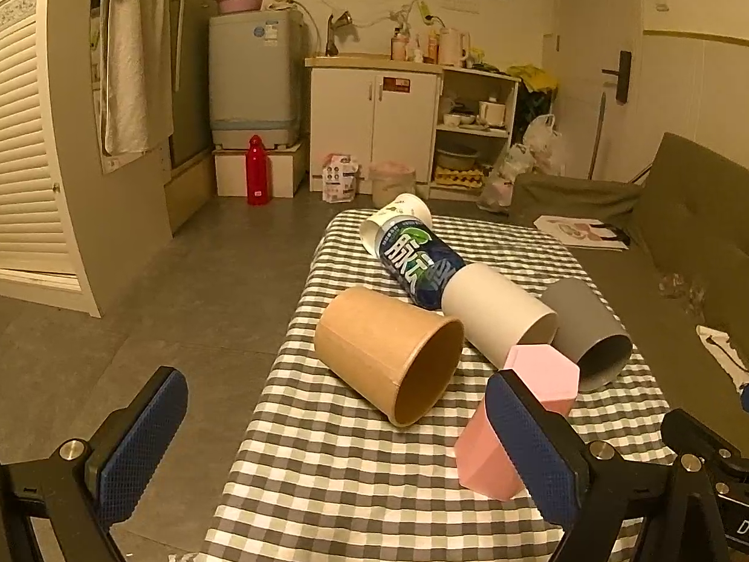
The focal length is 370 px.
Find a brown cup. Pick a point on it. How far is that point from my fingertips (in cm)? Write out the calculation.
Where the fingertips would meet: pixel (334, 363), depth ≈ 13.1 cm
Brown cup: pixel (397, 353), depth ≈ 22.6 cm
Forward = object depth - fingertip depth = 22.6 - 13.1 = 9.5 cm
Right of the fingertips ≈ 3.9 cm
Down from the fingertips ≈ 2.0 cm
Straight-line distance = √(forward² + right² + down²) = √(9.5² + 3.9² + 2.0²) = 10.5 cm
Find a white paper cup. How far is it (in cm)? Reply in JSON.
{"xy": [407, 203], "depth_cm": 48.4}
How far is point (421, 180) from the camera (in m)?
2.074
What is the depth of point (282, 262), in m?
1.474
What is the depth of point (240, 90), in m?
1.799
